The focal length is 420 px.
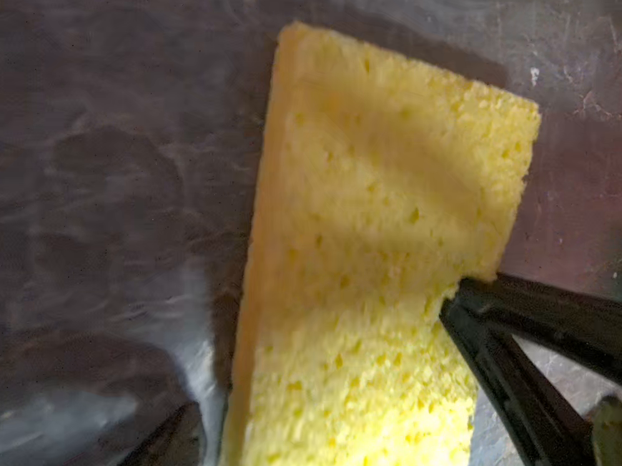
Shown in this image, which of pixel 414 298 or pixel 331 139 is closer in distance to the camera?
pixel 331 139

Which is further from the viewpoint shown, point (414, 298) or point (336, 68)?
point (414, 298)

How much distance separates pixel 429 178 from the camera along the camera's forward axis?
105 millimetres

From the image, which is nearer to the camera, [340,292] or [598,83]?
[340,292]

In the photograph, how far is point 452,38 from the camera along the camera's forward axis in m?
0.112

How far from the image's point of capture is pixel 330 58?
0.089m

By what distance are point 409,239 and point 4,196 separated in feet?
0.269

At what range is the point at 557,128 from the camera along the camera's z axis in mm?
139

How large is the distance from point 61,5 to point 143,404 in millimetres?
79

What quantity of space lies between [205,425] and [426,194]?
0.076 meters

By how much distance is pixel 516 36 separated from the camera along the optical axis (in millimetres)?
121

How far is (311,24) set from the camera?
9.8 centimetres

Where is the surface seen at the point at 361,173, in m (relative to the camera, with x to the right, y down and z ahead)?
(0.013, -0.013, 0.099)

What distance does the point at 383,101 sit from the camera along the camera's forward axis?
95 mm

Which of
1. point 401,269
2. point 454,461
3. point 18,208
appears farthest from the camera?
point 454,461

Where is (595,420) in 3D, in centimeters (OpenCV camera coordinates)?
(6.4, 4.0, 8.8)

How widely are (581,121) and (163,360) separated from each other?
0.510 ft

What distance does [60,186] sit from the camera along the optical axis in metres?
0.090

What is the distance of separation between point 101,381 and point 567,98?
0.160 m

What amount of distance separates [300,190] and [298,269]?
0.017 meters

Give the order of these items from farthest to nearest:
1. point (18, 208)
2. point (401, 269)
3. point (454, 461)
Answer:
1. point (454, 461)
2. point (401, 269)
3. point (18, 208)

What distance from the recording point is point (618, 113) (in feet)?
0.497

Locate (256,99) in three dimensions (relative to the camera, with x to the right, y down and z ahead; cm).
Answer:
(-1.2, -2.9, 9.8)
